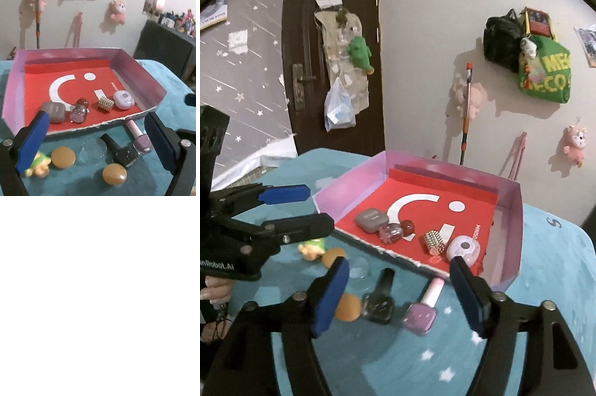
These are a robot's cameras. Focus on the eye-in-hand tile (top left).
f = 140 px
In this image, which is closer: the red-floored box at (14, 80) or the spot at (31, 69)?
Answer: The red-floored box at (14, 80).
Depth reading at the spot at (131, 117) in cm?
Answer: About 27.2 centimetres.
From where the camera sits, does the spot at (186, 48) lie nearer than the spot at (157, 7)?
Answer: Yes.
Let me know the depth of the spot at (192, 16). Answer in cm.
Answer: About 143.6 centimetres.
